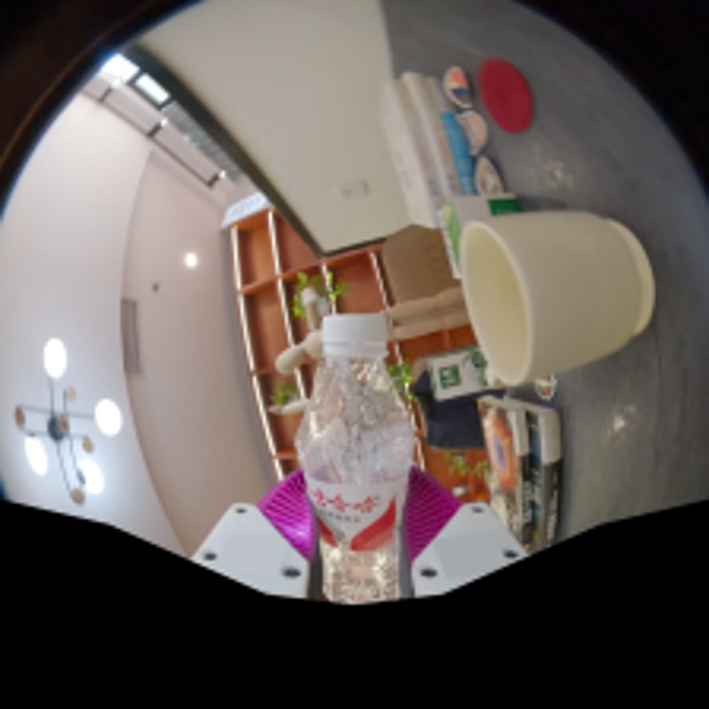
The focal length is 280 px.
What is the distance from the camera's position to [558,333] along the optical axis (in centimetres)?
9.0

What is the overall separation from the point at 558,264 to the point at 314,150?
730mm

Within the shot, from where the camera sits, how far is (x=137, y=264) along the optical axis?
1416 millimetres

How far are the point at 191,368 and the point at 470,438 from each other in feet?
6.362

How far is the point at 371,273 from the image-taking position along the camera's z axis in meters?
2.408

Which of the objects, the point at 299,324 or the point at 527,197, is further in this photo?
the point at 299,324

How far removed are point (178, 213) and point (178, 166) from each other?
51.0cm

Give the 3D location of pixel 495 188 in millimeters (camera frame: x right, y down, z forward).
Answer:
(162, -191, 247)

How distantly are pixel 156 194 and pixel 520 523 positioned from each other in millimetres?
2798

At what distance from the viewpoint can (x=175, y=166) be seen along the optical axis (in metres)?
1.652

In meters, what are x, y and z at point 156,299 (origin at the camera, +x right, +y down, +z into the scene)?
(-1.448, -0.397, 1.600)

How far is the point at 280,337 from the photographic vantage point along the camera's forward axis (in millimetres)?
2603

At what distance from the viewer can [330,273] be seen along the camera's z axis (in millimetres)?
2366

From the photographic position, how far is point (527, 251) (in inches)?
3.49

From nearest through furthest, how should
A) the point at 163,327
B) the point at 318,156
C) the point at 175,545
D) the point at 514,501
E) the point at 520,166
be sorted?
the point at 520,166 < the point at 514,501 < the point at 318,156 < the point at 175,545 < the point at 163,327

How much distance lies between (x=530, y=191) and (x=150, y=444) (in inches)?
77.39

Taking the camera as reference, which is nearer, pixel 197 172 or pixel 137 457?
pixel 137 457

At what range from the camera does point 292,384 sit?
251.0cm

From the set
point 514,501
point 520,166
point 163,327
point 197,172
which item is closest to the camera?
point 520,166

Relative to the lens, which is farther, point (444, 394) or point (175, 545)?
point (175, 545)

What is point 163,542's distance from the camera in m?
1.013

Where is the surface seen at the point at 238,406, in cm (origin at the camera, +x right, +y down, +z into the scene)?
(-106.7, 48.6, 234.9)

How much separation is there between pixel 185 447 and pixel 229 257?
2.007 m
